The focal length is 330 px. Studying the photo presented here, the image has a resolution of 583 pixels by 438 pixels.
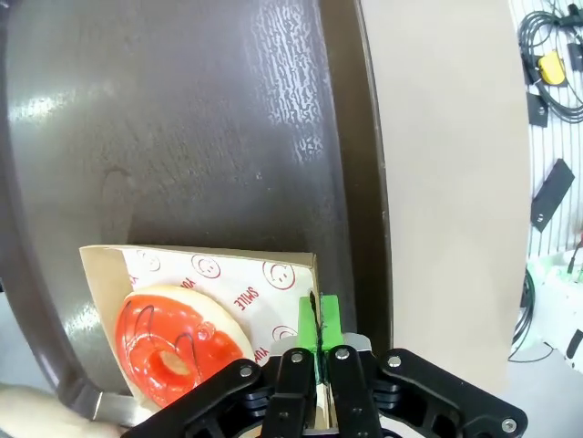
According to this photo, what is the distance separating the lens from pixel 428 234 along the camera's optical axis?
40.9cm

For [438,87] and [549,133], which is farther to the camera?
[549,133]

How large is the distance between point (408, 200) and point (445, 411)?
1.141 ft

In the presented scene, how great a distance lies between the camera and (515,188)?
0.39 m

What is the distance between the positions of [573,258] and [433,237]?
1.379 feet

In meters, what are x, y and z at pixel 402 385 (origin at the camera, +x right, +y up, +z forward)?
(0.036, -0.052, 0.092)

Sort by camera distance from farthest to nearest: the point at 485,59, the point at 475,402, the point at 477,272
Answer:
the point at 477,272 → the point at 485,59 → the point at 475,402

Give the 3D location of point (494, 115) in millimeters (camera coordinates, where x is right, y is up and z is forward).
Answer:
(271, 143, 364)

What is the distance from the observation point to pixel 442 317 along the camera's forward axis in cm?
44.1

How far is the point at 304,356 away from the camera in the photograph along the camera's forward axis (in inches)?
4.15

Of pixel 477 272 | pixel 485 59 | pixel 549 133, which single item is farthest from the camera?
pixel 549 133

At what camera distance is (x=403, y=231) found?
409 millimetres

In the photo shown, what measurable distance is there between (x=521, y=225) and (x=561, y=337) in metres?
0.29

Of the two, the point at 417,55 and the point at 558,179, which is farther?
the point at 558,179

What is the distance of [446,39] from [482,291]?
0.36 m

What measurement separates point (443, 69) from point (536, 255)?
0.46 m

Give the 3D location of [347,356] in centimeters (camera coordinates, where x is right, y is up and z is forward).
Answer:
(1.9, -4.4, 10.3)

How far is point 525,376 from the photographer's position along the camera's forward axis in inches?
39.79

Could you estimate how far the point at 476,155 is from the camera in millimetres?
380

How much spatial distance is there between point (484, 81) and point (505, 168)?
121 mm

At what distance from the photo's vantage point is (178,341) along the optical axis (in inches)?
6.10

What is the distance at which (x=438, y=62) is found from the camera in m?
0.35
